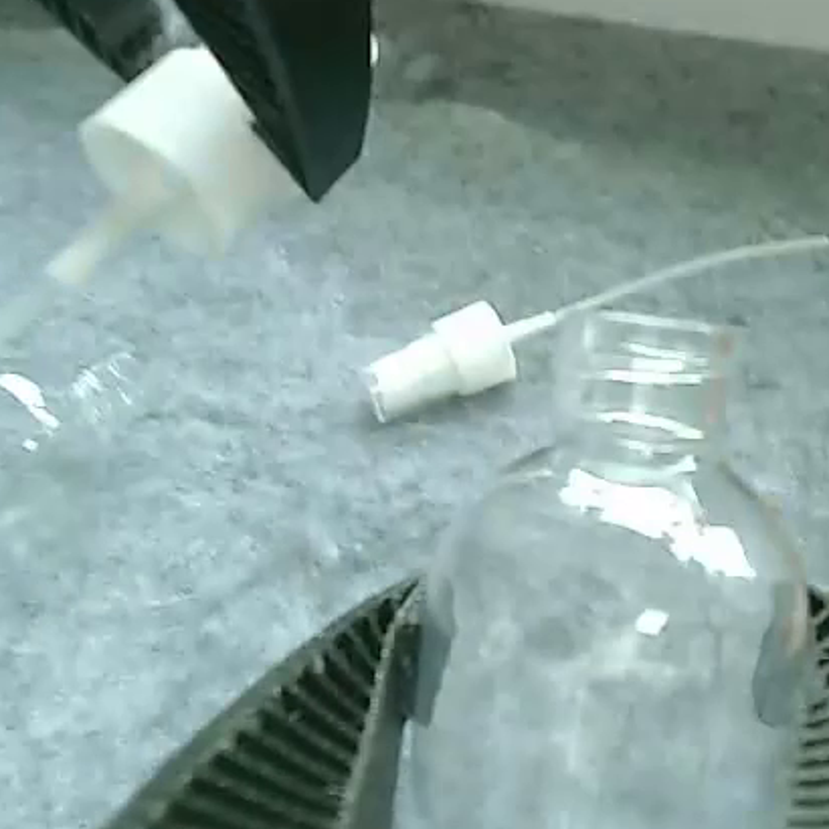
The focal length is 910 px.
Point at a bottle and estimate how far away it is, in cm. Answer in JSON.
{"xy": [611, 664], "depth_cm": 9.5}
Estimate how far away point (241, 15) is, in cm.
9.9
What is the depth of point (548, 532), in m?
0.100
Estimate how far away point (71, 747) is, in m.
0.196
